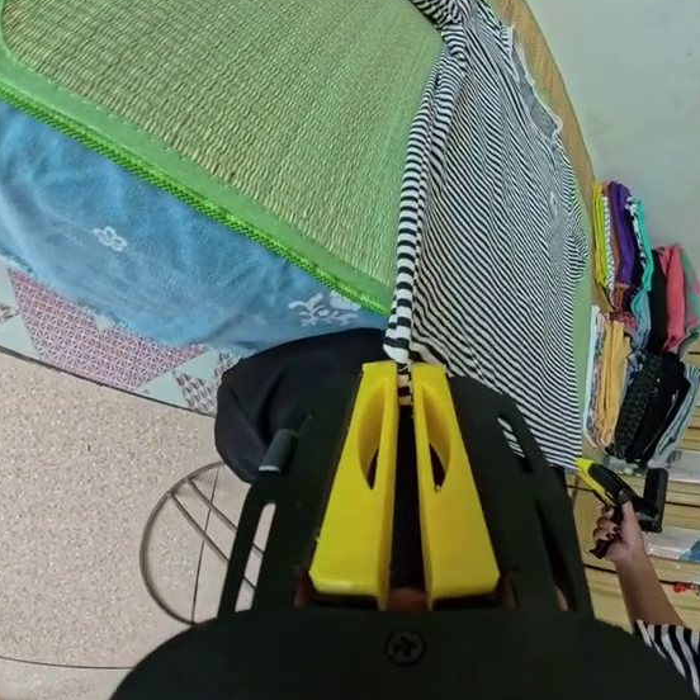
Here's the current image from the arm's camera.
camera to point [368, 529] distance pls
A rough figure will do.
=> It's roughly 7 cm from the lens.
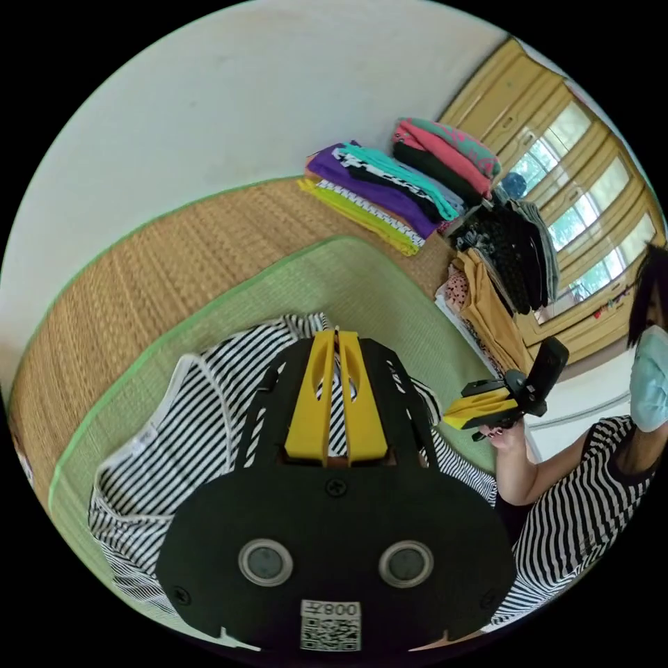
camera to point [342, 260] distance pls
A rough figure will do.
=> It's roughly 34 cm from the lens.
